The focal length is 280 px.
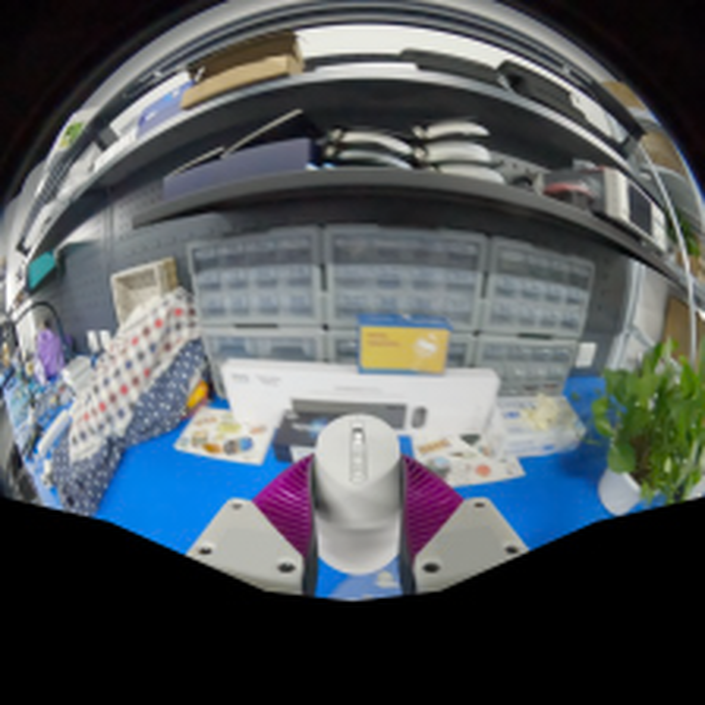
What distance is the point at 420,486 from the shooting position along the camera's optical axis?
0.114m

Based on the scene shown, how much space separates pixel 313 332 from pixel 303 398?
12.6 centimetres

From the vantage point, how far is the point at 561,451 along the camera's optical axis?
0.427 m

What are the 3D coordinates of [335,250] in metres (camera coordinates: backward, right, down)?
(-0.444, -0.030, -0.171)

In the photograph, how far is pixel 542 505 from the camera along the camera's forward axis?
32.9 cm

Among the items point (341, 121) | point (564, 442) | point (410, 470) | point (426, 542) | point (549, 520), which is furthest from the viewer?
point (341, 121)

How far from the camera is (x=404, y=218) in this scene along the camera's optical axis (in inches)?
21.60

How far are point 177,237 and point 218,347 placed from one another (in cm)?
37.4

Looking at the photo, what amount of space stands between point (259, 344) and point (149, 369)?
0.871 feet

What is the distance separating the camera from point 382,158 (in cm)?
33.2

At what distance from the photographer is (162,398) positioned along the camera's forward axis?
1.591 feet

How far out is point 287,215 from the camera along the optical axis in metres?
0.571

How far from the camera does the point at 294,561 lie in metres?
0.063

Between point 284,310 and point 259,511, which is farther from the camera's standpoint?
point 284,310

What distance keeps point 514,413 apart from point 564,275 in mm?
299

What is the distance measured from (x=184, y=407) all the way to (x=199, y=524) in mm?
295

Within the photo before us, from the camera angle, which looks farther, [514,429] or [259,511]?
[514,429]

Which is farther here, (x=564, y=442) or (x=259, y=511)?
(x=564, y=442)

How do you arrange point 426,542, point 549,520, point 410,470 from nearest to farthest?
point 426,542 < point 410,470 < point 549,520

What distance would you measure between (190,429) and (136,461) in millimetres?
160

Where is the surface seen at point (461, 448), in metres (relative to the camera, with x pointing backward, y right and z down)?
(-0.484, 0.210, 0.189)

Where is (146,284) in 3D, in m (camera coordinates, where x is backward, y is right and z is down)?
(-0.649, -0.638, -0.206)

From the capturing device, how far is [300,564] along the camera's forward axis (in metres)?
0.062
